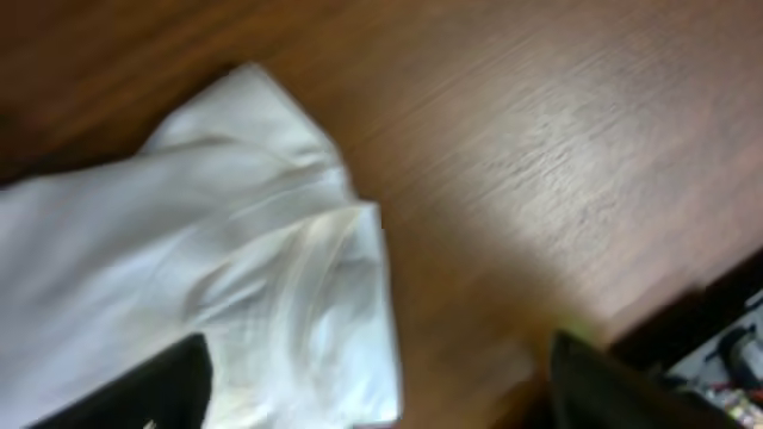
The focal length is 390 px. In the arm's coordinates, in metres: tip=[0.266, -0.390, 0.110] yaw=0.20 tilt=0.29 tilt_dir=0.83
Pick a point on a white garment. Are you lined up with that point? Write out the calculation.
White garment: at (210, 237)
Spot straight below the gripper: (331, 219)
Error right in the picture ~ -0.058 m
Error up in the picture ~ -0.004 m
Picture right, in the arm's axes = (cos(yaw), sin(yaw)) = (cos(0.20), sin(0.20)) = (0.980, 0.199)
Picture up, in the arm's axes = (-sin(yaw), cos(yaw)) = (-0.199, 0.980)
Move = error right * picture right + error up * picture up = -0.058 * (0.980, 0.199) + (-0.004) * (-0.199, 0.980) = (-0.056, -0.015) m
New position = tip + move = (0.266, -0.390) + (-0.056, -0.015) = (0.210, -0.405) m
Length of the move = sqrt((-0.056)**2 + (-0.015)**2) = 0.058 m
Lined up (within 0.02 m)? 0.058 >= 0.02, so no
